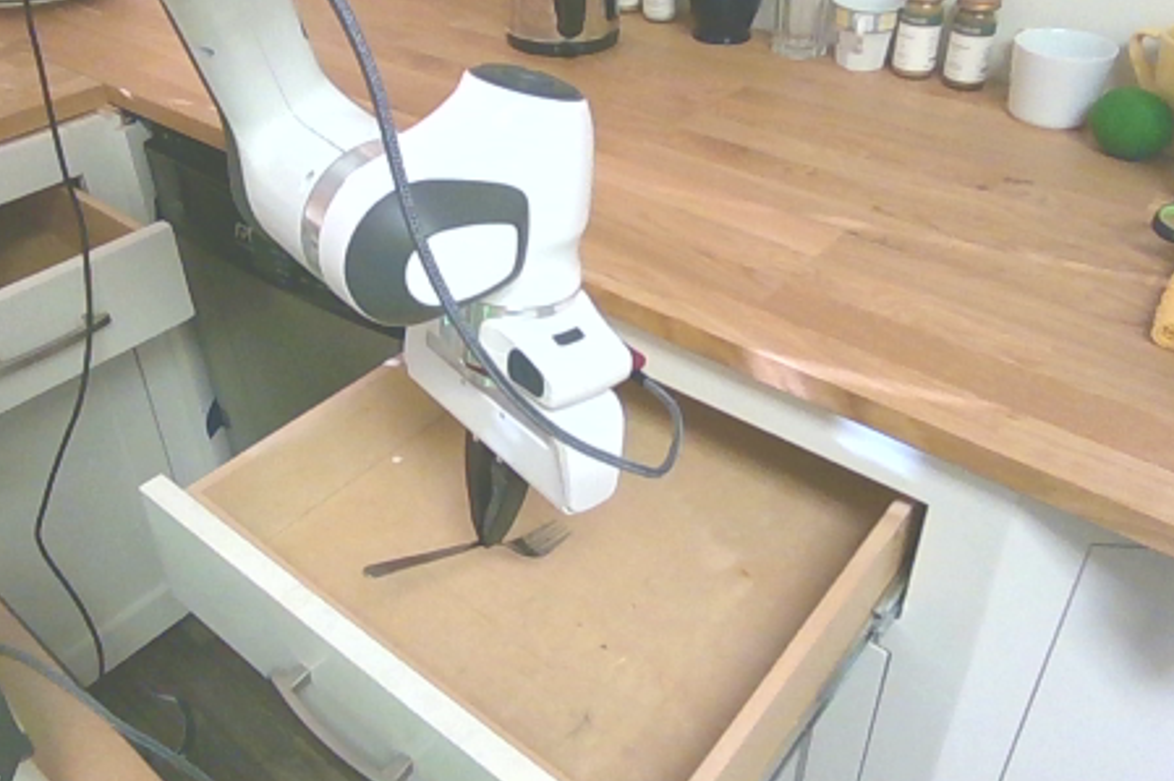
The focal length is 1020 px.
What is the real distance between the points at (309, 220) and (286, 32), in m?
0.105
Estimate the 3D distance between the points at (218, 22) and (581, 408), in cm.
29.4
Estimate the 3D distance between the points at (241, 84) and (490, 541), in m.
0.364
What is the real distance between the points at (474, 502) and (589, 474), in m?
0.147
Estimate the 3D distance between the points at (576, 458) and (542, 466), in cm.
4.0
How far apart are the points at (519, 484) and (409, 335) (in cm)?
13.2
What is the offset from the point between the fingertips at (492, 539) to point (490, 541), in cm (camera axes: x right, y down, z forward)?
-0.1, -0.2, -1.6
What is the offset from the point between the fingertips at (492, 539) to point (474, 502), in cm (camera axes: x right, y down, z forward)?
-1.2, -3.0, -1.5
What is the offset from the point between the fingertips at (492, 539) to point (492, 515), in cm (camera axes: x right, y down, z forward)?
0.2, -2.4, -3.1
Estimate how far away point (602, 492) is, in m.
0.631
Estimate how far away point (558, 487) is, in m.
0.628
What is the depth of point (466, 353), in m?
0.632
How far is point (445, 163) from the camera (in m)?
0.536
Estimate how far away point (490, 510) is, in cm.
71.8
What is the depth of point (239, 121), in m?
0.572
